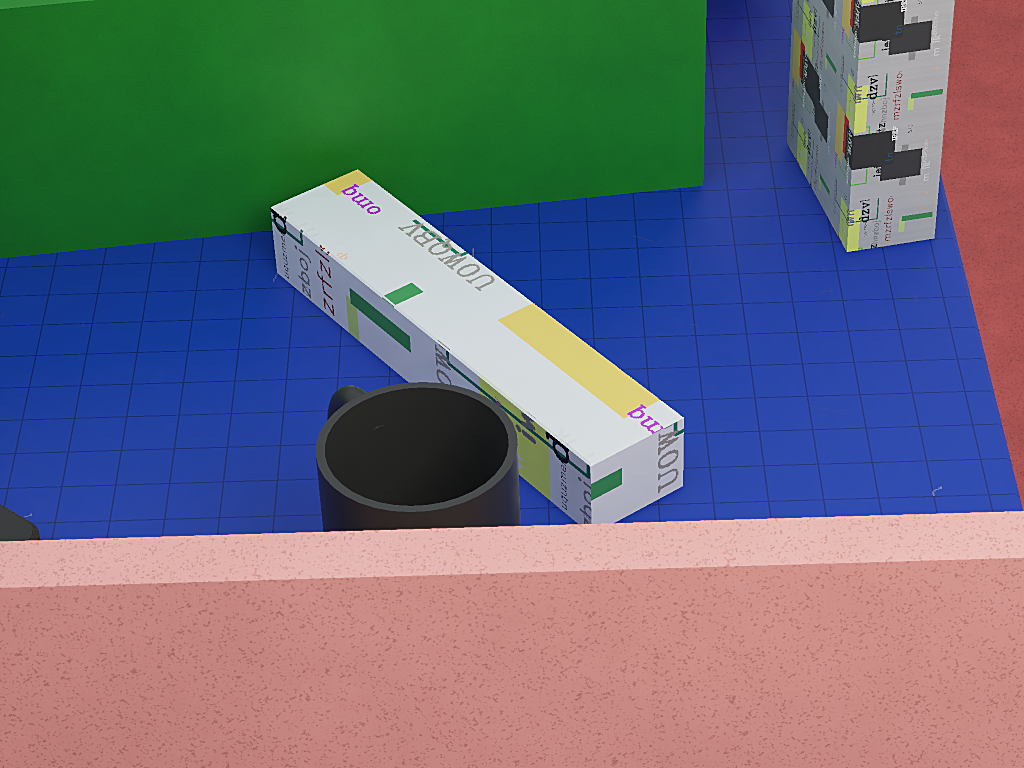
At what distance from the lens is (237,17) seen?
1.072 meters

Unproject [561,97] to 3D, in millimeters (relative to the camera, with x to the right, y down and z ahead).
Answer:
(21, -121, 1117)

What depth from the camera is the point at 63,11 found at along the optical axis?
1.059 meters

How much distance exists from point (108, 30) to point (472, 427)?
0.269m

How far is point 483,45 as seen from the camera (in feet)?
3.595

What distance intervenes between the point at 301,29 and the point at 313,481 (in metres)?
0.195

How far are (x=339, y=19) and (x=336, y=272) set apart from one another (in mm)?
104

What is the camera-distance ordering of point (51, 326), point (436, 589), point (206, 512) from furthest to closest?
point (51, 326), point (206, 512), point (436, 589)

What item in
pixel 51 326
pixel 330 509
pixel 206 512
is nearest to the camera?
pixel 330 509

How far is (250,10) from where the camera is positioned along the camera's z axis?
3.512 ft

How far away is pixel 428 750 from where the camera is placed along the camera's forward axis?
0.805 meters

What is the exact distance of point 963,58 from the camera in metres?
2.916

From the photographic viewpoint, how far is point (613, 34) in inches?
43.35

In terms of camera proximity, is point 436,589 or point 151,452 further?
point 151,452

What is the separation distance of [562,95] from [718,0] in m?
0.190

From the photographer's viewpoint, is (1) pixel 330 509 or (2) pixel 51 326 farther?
(2) pixel 51 326

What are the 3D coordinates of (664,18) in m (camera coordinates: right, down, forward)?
(0.063, -0.152, 1.100)

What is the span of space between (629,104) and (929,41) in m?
0.136

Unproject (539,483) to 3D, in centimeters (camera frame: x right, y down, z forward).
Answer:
(1.0, 3.7, 99.5)

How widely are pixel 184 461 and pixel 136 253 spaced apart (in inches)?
5.60

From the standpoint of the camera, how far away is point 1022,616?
0.773m

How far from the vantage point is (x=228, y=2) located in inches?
42.00
